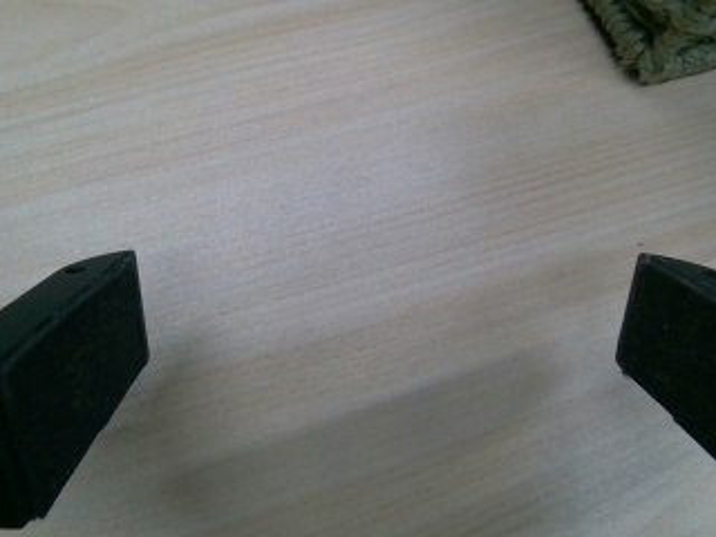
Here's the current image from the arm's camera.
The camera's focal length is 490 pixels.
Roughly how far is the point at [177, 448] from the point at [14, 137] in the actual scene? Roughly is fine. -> 0.08 meters
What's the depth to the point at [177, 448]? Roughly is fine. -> 0.10 meters
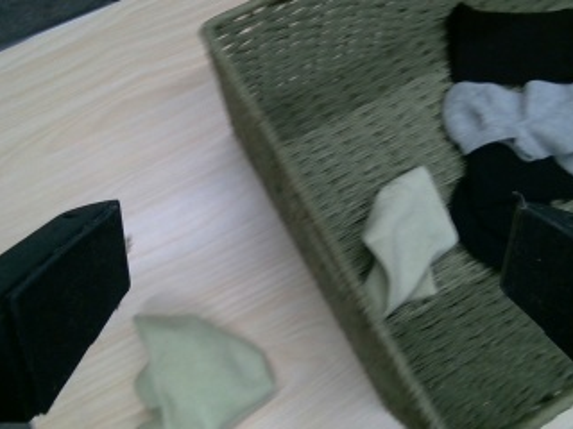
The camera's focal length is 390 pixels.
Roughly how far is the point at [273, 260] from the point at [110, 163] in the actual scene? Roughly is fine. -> 0.16 meters
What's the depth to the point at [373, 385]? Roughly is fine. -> 0.28 meters
